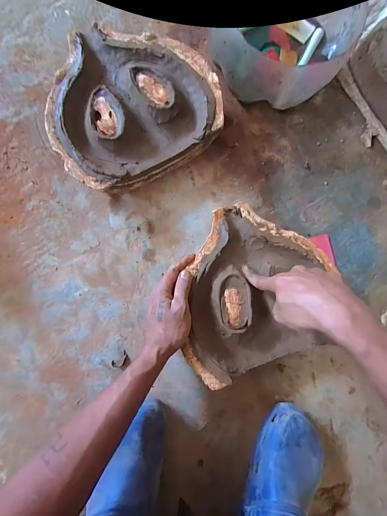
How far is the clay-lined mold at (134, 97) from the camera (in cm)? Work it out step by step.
Edge pixels: (44, 110), (223, 109)
True span ~ 30.7 cm
Span in pixels = sqrt((223 - 44)**2 + (110 - 109)**2) = 179 px
Focal length ~ 270 px
Distance = focal length * true span / span in pixels = 270 * 30.7 / 179 = 46.3 cm
